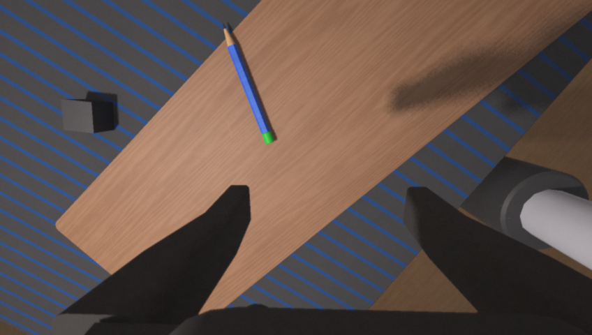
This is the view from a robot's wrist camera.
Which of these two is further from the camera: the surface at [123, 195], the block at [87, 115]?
The more distant is the surface at [123, 195].
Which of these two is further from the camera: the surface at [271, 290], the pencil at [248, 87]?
The more distant is the surface at [271, 290].
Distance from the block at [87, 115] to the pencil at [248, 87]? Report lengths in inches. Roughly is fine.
6 in
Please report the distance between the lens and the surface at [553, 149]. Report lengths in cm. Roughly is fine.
115 cm.
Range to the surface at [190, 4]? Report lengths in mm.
About 264 mm from the camera.
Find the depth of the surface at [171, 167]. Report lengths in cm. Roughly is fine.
30 cm.
